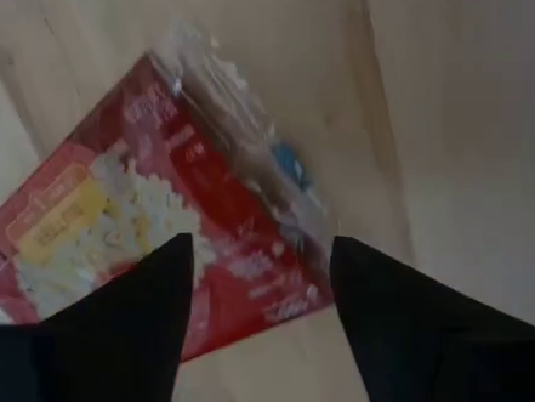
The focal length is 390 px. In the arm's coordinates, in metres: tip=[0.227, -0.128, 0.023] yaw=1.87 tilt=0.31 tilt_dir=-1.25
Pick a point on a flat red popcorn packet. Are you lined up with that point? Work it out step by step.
Flat red popcorn packet: pixel (146, 213)
Spot straight below the gripper: (291, 206)
Gap right in the picture ≈ -0.056 m
Gap up in the picture ≈ -0.007 m
Picture right, in the arm's axes = (cos(yaw), sin(yaw)) = (cos(1.87), sin(1.87)) = (-0.295, 0.956)
Picture up, in the arm's axes = (-sin(yaw), cos(yaw)) = (-0.956, -0.295)
Move = gap right × picture right + gap up × picture up = -0.056 × (-0.295, 0.956) + (-0.007) × (-0.956, -0.295) = (0.023, -0.051) m
Target = tip + move = (0.227, -0.128) + (0.023, -0.051) = (0.250, -0.179) m
Distance to move = √(0.023² + (-0.051)²) = 0.056 m
Lined up (within 0.02 m)? 0.056 ≥ 0.02, so no
